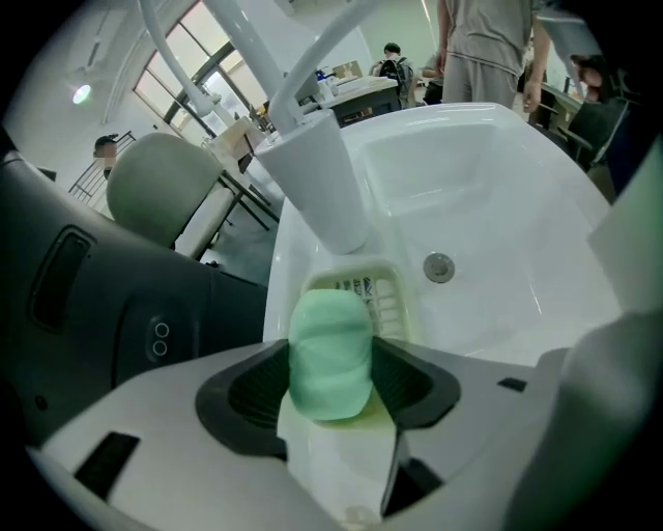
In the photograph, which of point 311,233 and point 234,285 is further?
point 234,285

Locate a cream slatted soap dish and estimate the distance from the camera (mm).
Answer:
[391, 294], 115 mm

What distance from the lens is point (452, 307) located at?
22.3 cm

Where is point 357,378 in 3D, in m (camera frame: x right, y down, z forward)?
(0.019, 0.080, 0.096)

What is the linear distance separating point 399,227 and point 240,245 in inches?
49.48

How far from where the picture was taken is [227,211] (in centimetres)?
57.5

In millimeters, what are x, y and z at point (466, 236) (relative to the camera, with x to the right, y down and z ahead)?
(270, -56, 252)

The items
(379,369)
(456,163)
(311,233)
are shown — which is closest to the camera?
(379,369)

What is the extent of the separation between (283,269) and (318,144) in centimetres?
10.8

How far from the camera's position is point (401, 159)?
252mm

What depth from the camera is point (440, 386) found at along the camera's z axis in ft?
0.155

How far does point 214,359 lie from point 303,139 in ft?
0.405

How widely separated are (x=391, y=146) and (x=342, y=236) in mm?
244

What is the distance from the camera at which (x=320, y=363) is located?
9.8 cm

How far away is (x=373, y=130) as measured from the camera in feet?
0.774

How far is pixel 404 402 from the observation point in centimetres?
6.5

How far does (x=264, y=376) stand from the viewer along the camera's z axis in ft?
0.238

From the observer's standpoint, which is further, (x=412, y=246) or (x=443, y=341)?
(x=412, y=246)
